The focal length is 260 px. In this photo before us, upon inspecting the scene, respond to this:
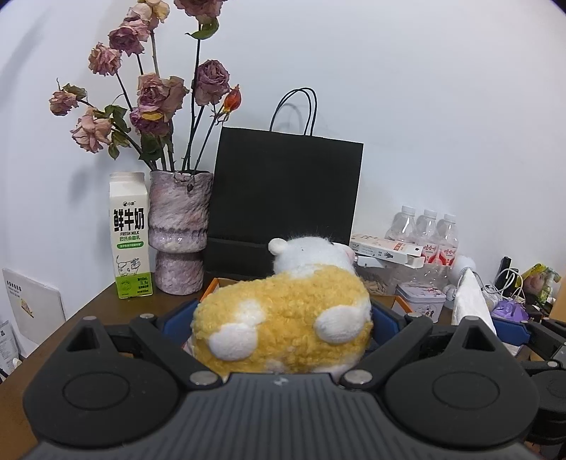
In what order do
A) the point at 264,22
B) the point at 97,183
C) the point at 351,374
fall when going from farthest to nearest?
the point at 97,183 → the point at 264,22 → the point at 351,374

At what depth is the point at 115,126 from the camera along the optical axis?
0.397 metres

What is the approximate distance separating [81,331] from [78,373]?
1.22 inches

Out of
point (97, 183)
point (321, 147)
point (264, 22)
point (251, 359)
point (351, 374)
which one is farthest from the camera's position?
point (97, 183)

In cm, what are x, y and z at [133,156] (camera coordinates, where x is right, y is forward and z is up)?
(-35.2, 53.7, 19.0)

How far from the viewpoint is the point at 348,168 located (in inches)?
16.84

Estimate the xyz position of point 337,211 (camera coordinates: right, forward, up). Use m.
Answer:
(0.096, 0.448, 0.042)

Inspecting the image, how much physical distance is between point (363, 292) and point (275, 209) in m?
0.346

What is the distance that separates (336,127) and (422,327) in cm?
51.9

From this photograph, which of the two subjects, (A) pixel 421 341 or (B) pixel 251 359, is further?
(B) pixel 251 359

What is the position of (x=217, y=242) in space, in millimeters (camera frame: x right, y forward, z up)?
(-115, 468, -11)

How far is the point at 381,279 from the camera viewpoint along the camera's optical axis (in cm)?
49.6

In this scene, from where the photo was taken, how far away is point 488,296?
51.3cm

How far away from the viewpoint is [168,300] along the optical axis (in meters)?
0.465

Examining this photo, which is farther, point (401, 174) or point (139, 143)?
point (401, 174)

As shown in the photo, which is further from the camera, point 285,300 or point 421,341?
point 285,300

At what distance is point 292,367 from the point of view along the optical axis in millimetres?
106

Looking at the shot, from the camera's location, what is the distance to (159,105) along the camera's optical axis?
0.321m

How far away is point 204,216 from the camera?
1.568ft

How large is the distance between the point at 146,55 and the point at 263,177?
457 mm

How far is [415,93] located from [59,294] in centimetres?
118.8

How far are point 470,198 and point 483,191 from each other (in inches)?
2.04

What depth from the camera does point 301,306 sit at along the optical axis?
11.3 cm
